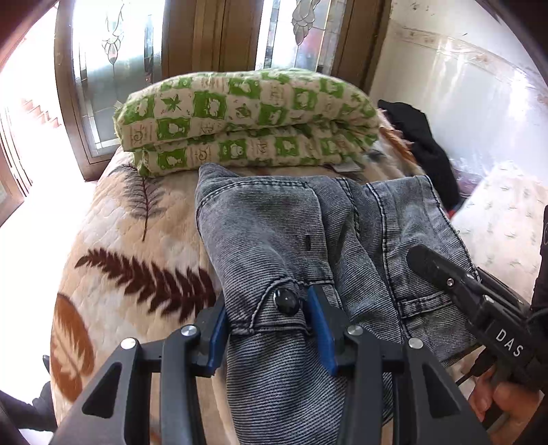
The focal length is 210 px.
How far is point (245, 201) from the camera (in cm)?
13.8
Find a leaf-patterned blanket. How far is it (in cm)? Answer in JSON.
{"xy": [137, 274], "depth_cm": 20.6}
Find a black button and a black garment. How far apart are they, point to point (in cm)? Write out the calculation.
Black button: pixel (287, 301), depth ~ 9.3 cm
Black garment: pixel (424, 151), depth ~ 37.5 cm
Gap in the image plane ~ 42.8 cm
Depth gap = 37.5 - 9.3 = 28.2 cm
Distance = sqrt(gap in the image plane**2 + depth gap**2) = sqrt(42.8**2 + 28.2**2) = 51.3 cm
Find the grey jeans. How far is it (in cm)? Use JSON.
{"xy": [290, 236], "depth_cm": 13.4}
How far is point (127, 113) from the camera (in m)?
0.189
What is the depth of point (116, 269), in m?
0.203
